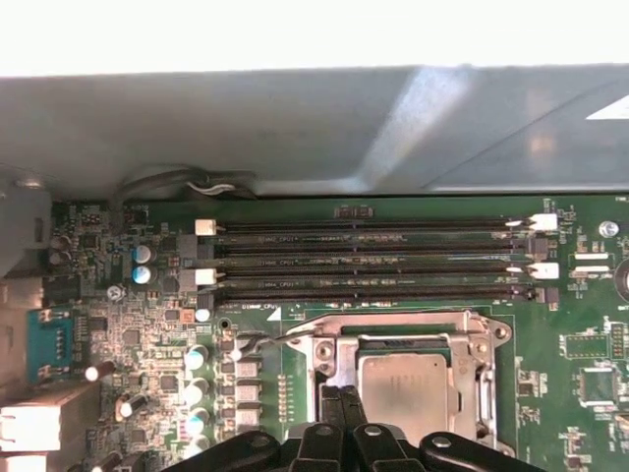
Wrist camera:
1. Need depth of the silver cpu cover at (393, 329) from the camera. Use mm. Roughly is fine. Leave out the unit.
176
2. What's the as-the-crow-flies distance from pixel (483, 314) to the thin metal lever rod at (270, 339) in mm? Roughly is fine. Leave out the unit.
98
3. Camera-to-thin metal lever rod at (270, 339) range in mm? Roughly is fine. Leave out the unit.
177
4. So which is further, pixel (56, 197) or pixel (310, 138)?
pixel (56, 197)
5. 110 mm — is pixel (213, 303) closer than that to the camera? Reply YES or NO.
NO.
6. Could you tell me how far apart pixel (213, 303) and the silver cpu cover at (393, 329) really are in mm? Roughly is fine. Leave out the unit.
80
7. Depth estimate for pixel (120, 215), please. Use mm. Roughly is fine. Leave out the unit.
150
